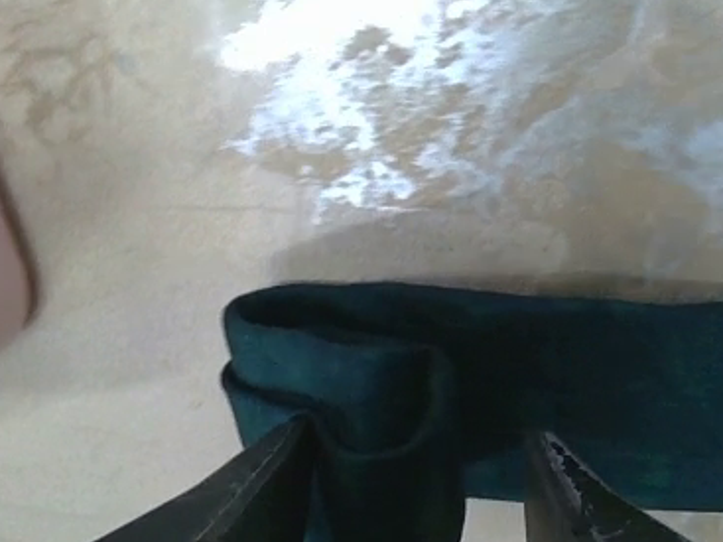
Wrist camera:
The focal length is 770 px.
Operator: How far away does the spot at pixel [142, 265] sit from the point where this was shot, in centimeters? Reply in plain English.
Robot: I'd say 19.3 cm.
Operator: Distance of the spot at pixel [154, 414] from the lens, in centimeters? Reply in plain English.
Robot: The spot at pixel [154, 414] sits about 21.0 cm away.
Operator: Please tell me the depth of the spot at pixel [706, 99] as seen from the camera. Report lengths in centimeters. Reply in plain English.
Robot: The depth is 13.2 cm.
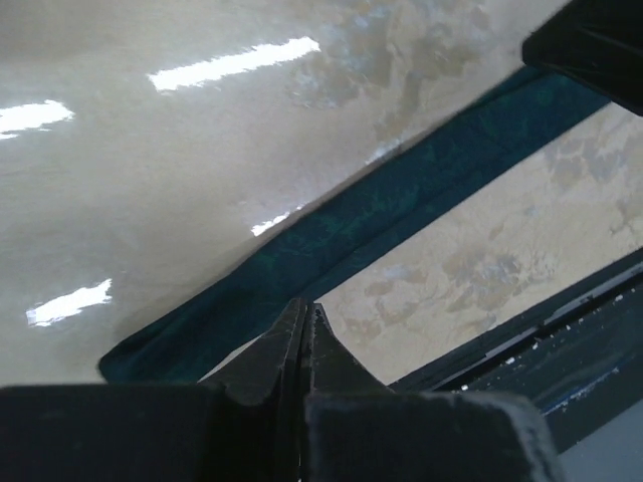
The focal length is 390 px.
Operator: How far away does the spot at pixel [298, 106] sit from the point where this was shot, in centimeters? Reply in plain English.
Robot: I'd say 19.3 cm.
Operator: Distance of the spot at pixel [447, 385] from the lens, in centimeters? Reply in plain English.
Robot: The spot at pixel [447, 385] sits about 26.9 cm away.
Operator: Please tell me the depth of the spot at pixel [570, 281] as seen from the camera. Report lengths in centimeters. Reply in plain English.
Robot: The depth is 29.2 cm.
